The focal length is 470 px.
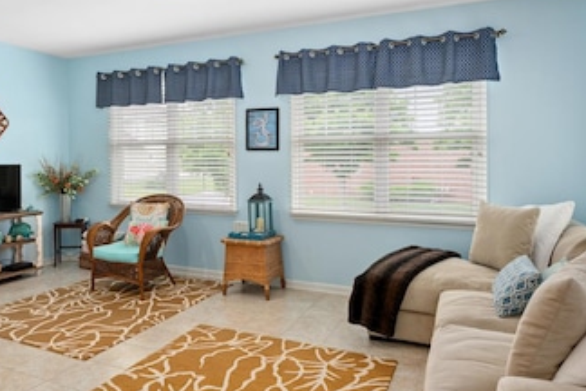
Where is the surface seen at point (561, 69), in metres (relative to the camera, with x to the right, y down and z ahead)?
(2.10, -1.02, 3.97)

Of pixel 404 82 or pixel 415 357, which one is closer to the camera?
pixel 415 357

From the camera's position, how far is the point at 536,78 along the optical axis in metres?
4.05

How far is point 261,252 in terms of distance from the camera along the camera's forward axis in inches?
176

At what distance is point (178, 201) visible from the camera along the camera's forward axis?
4.98 metres

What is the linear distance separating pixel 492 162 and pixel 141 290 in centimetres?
334

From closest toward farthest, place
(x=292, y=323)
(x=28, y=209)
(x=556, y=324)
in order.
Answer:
1. (x=556, y=324)
2. (x=292, y=323)
3. (x=28, y=209)

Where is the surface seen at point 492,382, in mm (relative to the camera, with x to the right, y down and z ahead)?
(743, 705, 1952)

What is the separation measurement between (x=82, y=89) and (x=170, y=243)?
7.58ft

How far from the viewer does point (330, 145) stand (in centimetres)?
468

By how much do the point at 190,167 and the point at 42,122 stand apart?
6.52ft

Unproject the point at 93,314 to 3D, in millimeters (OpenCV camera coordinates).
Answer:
(-1714, 997, 3908)

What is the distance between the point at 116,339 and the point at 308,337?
55.2 inches

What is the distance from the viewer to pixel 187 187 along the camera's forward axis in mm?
5290

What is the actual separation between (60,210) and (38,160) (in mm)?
716

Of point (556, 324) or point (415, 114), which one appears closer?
point (556, 324)

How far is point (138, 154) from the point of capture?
551cm

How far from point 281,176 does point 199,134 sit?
1.09 m

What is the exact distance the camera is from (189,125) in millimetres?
5231

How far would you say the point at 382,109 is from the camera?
447 centimetres

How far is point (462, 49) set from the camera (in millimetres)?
4094

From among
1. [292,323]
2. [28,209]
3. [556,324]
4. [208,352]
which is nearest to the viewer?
[556,324]

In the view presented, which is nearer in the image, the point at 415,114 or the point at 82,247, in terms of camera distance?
the point at 415,114
